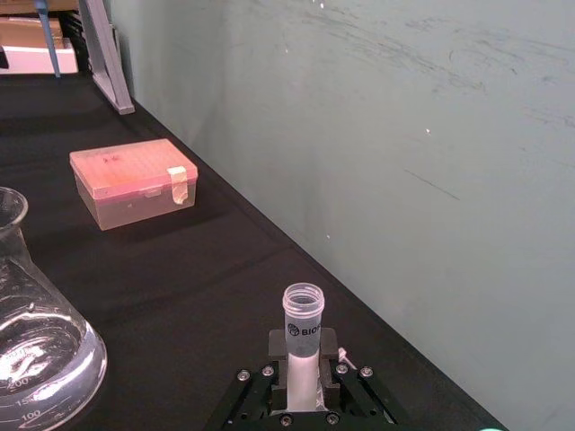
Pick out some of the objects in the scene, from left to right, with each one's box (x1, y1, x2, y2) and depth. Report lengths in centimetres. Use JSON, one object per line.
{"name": "cardboard box", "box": [0, 17, 64, 48], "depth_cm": 130.3}
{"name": "glass flask", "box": [0, 188, 107, 431], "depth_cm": 20.7}
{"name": "cardboard box", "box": [0, 39, 78, 75], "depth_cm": 132.0}
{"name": "pink plastic box", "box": [70, 139, 198, 230], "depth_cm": 36.0}
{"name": "grey metal bracket", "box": [79, 0, 135, 115], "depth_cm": 56.5}

